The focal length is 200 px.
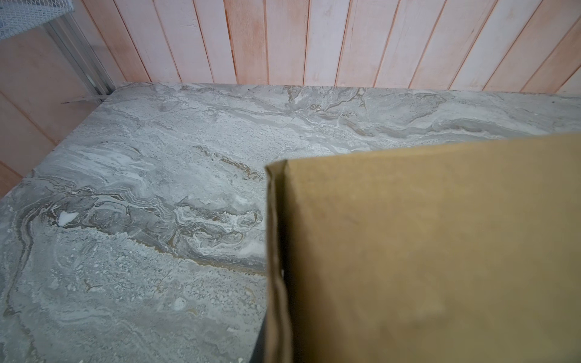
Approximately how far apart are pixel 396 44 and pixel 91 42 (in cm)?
56.5

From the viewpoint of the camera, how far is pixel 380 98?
1.250 ft

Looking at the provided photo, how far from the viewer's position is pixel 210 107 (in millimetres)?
368

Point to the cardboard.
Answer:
[424,251]

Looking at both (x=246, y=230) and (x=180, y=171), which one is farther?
(x=180, y=171)

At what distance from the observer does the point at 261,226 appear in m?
0.23

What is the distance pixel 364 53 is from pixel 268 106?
7.83 inches

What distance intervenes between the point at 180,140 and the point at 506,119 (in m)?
0.54

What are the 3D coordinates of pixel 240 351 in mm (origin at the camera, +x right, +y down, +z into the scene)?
(-35, 124, 164)

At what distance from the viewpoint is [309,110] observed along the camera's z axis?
0.36 m

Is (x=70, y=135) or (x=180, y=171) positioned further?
(x=70, y=135)

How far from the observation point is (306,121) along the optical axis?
13.44 inches

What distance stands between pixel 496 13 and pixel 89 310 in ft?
2.10

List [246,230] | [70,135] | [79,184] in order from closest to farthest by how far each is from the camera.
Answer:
[246,230] → [79,184] → [70,135]

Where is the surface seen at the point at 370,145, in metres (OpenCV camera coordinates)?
(0.129, -0.058, 0.306)

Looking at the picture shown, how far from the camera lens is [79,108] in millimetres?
392

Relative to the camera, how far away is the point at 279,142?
0.31m

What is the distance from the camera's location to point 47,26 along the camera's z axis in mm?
340
